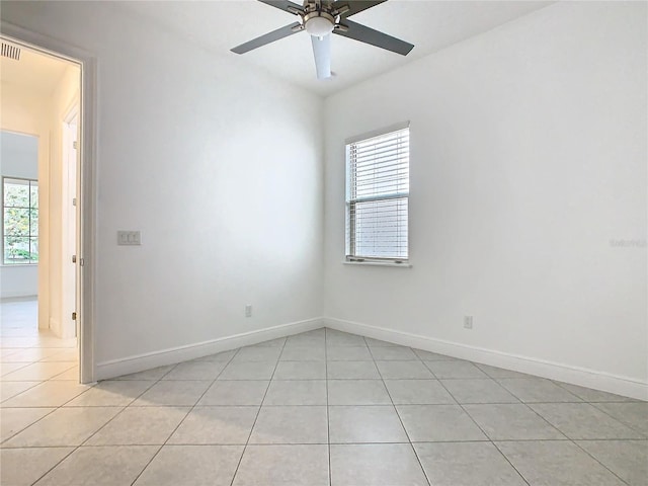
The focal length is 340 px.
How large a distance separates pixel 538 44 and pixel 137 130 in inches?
129

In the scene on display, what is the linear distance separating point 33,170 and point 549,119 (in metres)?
9.00

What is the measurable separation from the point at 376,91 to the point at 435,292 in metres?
2.28

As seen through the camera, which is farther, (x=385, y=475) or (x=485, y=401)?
(x=485, y=401)

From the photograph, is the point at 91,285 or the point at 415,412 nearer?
the point at 415,412

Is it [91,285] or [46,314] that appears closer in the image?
[91,285]

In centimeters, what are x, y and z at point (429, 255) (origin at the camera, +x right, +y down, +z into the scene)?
(104, 12, 333)

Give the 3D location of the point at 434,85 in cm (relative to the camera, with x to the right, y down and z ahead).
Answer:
(108, -154, 329)

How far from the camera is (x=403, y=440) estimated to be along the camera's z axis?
178 cm

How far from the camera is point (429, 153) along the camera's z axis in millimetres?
3328

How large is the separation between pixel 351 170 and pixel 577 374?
2.87m

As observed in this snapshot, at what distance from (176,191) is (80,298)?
111 centimetres

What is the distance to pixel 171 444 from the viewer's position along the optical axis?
5.67ft

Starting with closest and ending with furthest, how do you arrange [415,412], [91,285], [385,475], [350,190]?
[385,475] → [415,412] → [91,285] → [350,190]

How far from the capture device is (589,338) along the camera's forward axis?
8.06ft

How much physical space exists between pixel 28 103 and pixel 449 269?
205 inches

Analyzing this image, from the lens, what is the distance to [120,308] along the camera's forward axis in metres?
2.66

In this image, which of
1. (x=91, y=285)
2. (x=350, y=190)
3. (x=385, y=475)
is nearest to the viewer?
(x=385, y=475)

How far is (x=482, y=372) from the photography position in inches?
109

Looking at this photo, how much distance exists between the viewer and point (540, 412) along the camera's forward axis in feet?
6.86

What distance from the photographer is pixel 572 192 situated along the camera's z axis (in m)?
2.52

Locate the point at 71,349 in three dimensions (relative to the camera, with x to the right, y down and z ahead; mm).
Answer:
(-2460, 1040, 3283)

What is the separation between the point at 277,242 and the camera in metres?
3.82
